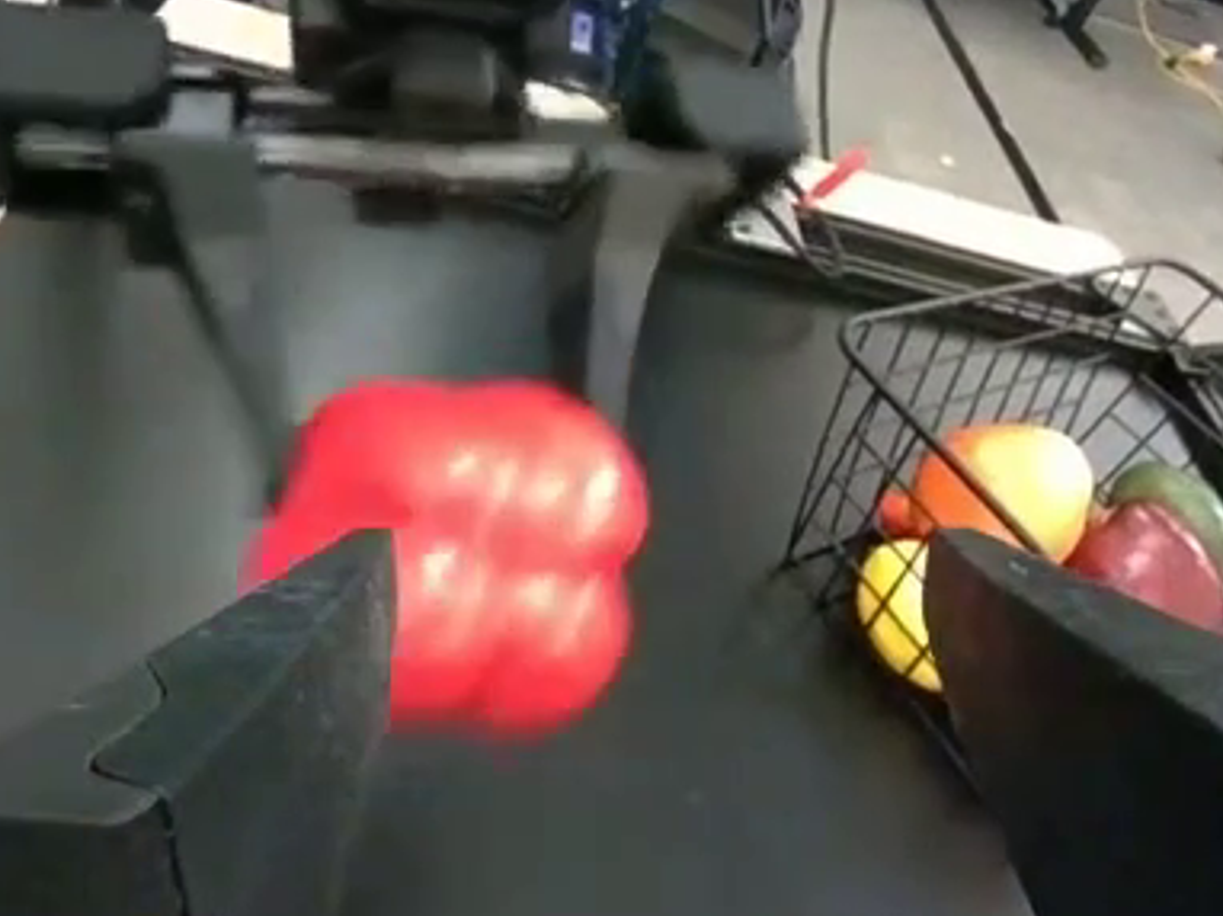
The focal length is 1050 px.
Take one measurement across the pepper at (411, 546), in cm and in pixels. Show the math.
Real size: about 7.4 cm
Edge pixels: (257, 532), (630, 567)
Apparent size = sqrt((630 - 257)^2 + (567 - 532)^2) = 375 px
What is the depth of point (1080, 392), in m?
0.68
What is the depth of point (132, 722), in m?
0.07
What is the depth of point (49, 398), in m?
0.44
